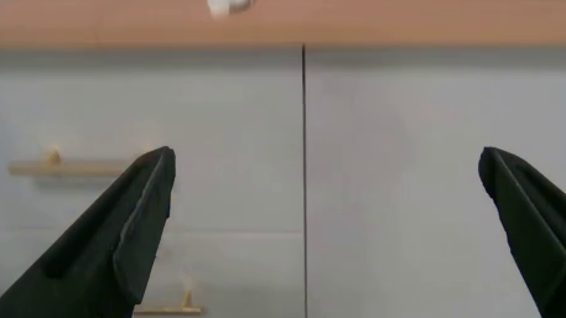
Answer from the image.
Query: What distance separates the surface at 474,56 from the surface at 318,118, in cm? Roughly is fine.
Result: 14
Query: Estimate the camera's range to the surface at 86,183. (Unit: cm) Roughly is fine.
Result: 43
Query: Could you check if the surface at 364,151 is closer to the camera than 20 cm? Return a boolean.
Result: false
